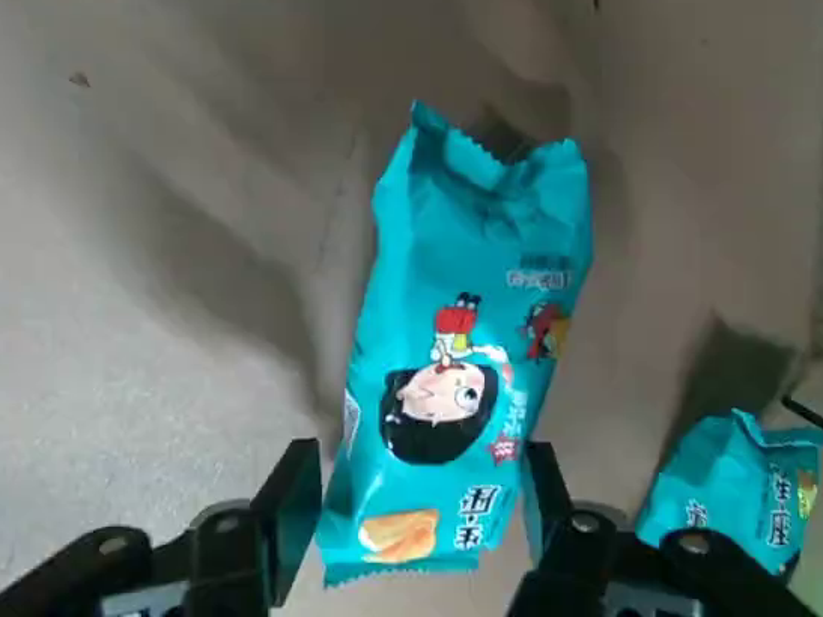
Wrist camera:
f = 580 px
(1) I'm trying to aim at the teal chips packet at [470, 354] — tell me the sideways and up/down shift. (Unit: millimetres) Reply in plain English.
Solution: 12 mm to the right and 35 mm up.
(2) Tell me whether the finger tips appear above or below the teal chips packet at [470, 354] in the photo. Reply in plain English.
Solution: In the photo, the finger tips are below the teal chips packet at [470, 354].
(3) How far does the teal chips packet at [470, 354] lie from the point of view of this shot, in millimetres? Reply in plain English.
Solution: Roughly 133 mm.
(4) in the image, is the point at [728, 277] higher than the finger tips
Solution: Yes.
